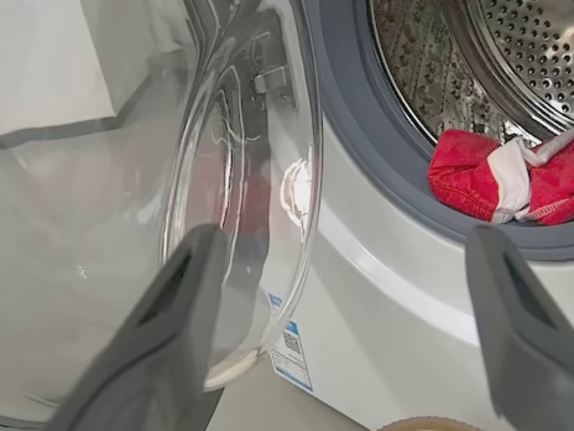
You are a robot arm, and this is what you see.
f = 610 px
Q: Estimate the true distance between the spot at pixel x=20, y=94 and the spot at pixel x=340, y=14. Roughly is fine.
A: 321 mm
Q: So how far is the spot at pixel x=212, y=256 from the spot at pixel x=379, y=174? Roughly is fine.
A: 426 mm
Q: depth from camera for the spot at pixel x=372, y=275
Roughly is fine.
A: 560 mm
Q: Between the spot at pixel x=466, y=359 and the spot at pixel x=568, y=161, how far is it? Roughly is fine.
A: 184 mm
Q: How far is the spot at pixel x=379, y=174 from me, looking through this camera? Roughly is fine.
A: 517 mm
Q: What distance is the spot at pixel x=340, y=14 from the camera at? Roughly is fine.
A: 503 mm
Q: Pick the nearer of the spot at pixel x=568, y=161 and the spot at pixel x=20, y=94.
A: the spot at pixel x=20, y=94
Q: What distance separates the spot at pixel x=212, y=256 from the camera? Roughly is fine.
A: 103 mm
